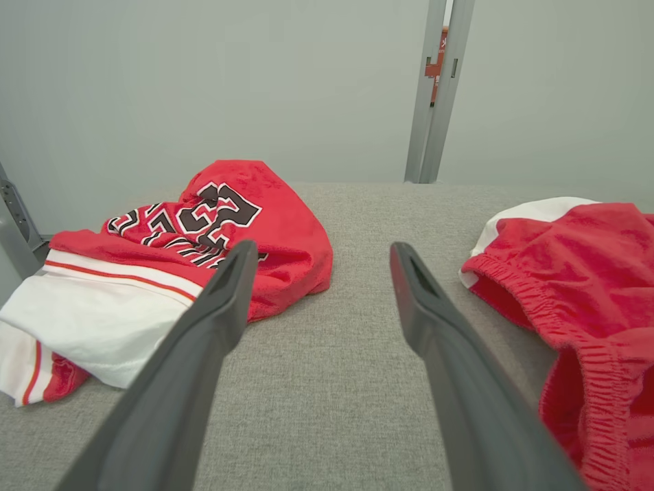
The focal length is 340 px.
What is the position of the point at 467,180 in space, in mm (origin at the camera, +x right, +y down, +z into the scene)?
(321, -150, 773)

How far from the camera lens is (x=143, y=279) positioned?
23.9cm

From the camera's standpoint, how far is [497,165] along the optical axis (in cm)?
75.3

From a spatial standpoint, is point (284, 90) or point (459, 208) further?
point (284, 90)

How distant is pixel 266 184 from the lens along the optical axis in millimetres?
327

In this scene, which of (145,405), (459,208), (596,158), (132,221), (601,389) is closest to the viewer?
(145,405)

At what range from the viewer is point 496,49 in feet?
2.050

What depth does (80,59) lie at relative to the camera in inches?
24.12

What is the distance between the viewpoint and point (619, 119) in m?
0.696

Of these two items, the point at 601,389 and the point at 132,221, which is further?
the point at 132,221

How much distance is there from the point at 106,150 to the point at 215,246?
0.637 m

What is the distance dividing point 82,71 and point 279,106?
0.403 m

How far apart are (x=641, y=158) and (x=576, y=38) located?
332 mm

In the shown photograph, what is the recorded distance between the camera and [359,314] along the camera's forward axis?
0.252m

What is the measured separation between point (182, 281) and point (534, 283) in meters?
0.239

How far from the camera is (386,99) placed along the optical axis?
26.44 inches

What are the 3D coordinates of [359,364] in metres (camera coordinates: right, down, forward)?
(0.021, 0.077, 0.221)

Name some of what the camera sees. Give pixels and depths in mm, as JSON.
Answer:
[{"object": "jersey", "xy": [182, 273], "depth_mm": 243}, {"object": "shorts", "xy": [628, 287], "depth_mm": 218}]
